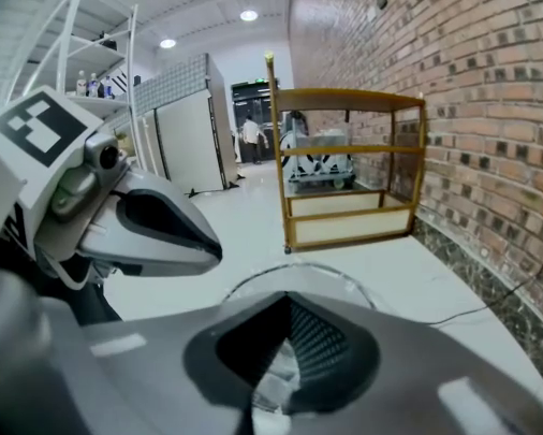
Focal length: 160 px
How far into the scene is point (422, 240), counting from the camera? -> 60.4 cm
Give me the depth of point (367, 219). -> 64.9 cm
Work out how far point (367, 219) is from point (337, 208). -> 29.3 cm
